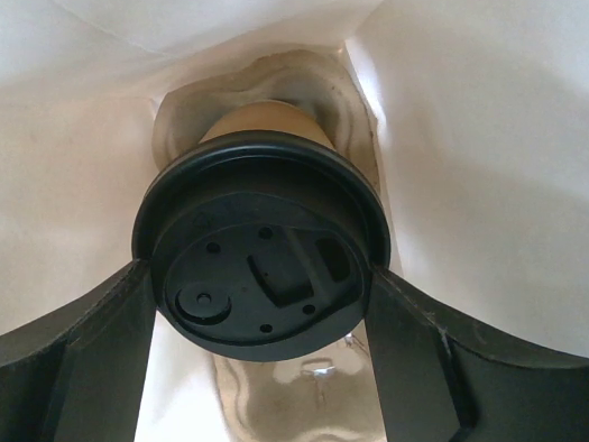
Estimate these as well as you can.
From the camera's viewpoint, the farther of the spot at pixel x=515, y=144 and the spot at pixel x=371, y=232 is the spot at pixel x=515, y=144.
The spot at pixel x=235, y=304 and the spot at pixel x=337, y=190 are 5.0 cm apart.
The spot at pixel x=235, y=304 is farther from the camera than the spot at pixel x=58, y=377 by 6.9 cm.
